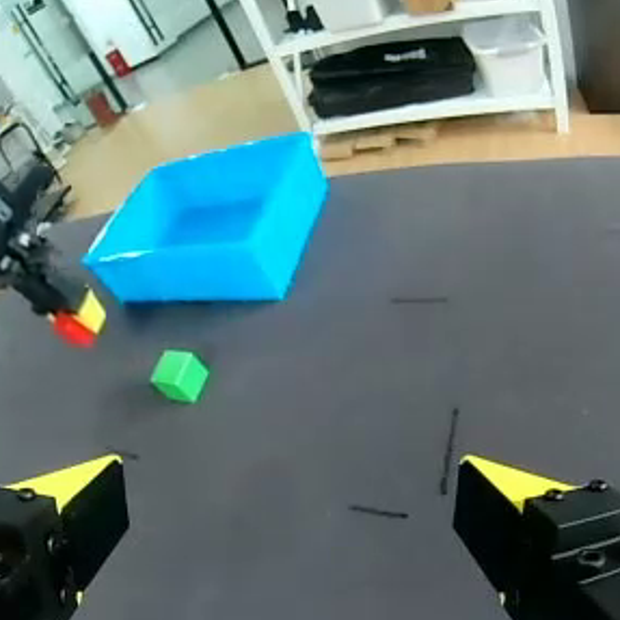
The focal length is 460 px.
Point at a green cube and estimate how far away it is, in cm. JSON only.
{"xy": [178, 374], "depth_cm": 35.1}
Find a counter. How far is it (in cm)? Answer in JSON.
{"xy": [545, 342], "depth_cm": 28.0}
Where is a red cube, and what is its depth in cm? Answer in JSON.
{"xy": [78, 325], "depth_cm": 37.0}
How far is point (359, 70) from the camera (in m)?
1.750
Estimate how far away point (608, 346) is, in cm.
25.7
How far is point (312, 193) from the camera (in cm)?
44.0
